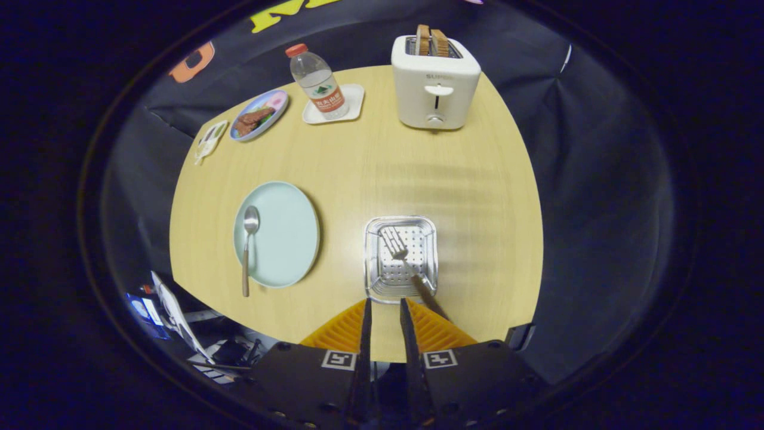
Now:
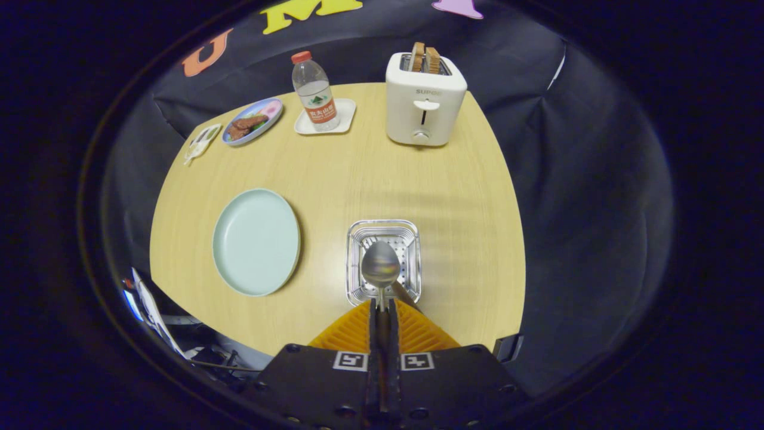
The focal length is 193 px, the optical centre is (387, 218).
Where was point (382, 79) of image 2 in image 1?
[388, 63]
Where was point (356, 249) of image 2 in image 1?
[374, 241]
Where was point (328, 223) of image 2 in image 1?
[346, 212]
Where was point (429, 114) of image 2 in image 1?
[442, 99]
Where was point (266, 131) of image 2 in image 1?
[274, 123]
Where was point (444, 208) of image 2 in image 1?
[462, 193]
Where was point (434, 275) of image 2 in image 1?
[451, 262]
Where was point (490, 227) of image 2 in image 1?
[508, 213]
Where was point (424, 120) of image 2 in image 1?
[438, 105]
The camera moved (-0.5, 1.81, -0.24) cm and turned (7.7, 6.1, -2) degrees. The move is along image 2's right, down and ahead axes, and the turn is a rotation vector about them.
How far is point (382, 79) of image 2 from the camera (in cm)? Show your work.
Match in image 1: (388, 63)
Lens distortion: too large to triangulate
Depth by eye ≈ 47.5 cm
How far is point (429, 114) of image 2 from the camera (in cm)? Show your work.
Match in image 1: (442, 99)
Lens distortion: too large to triangulate
Depth by eye ≈ 24.9 cm
